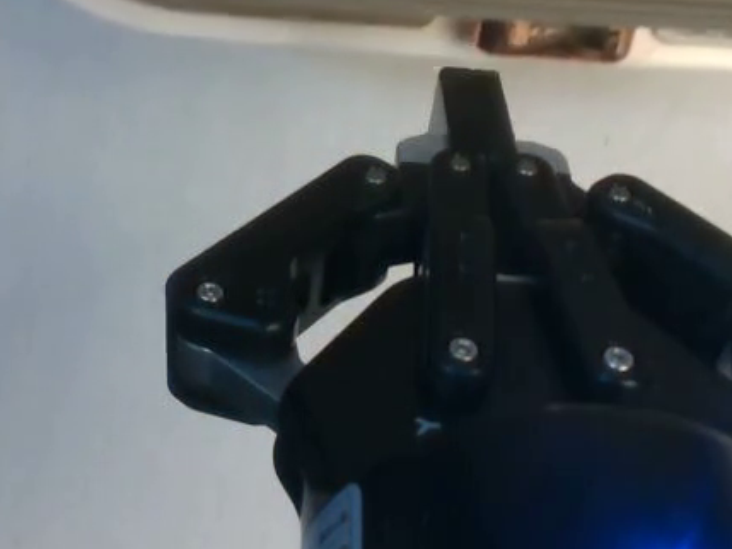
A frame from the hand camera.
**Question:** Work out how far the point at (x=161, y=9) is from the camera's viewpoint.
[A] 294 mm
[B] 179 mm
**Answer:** A

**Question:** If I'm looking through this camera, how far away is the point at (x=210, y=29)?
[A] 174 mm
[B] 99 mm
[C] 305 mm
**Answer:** C

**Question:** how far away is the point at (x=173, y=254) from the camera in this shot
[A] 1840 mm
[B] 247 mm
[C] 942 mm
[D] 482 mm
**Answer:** D

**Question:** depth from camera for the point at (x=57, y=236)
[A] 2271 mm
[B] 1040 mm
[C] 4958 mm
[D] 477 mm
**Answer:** D

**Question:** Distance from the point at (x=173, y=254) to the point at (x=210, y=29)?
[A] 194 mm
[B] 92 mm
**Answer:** A

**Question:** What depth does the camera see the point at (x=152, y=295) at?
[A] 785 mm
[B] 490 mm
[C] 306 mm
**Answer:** B

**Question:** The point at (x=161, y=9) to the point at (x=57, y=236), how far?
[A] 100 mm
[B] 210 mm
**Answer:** B

